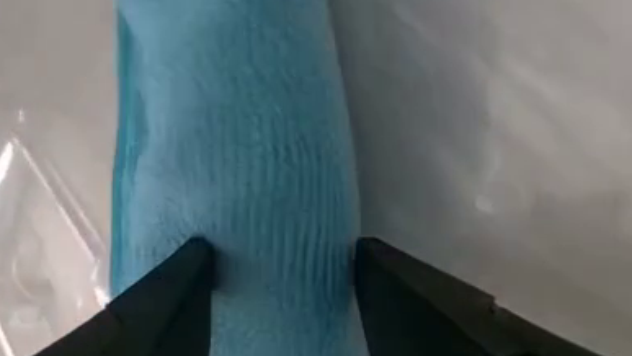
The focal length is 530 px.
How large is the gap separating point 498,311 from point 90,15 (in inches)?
8.10

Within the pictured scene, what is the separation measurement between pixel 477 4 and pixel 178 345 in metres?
0.094

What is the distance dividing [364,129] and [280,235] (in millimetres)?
41

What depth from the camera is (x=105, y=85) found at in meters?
0.212

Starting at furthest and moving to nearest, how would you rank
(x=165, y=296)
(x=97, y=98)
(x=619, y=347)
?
(x=97, y=98), (x=619, y=347), (x=165, y=296)

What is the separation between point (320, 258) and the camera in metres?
0.112

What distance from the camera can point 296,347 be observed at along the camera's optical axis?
11.2 cm

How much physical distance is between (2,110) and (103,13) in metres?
0.111

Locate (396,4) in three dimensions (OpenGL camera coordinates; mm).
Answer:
(19, 42, -129)

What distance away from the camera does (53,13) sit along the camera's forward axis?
0.235 meters

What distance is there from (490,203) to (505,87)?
0.97 inches

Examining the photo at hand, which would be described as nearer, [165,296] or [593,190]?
[165,296]

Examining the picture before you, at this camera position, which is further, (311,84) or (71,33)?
(71,33)

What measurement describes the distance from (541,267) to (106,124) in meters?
0.170

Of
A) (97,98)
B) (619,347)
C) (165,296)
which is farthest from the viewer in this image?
(97,98)

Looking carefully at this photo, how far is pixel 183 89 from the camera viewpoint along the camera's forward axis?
11.6 centimetres

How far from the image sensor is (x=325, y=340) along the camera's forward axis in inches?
4.45

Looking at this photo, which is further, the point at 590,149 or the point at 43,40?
the point at 43,40

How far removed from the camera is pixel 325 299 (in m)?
0.112

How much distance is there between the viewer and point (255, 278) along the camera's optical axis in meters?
0.110

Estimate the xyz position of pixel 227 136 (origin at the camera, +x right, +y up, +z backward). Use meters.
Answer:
(-0.019, 0.009, -0.112)

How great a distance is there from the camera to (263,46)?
0.373 ft

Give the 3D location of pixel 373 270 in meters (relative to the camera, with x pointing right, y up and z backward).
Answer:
(0.011, -0.018, -0.106)
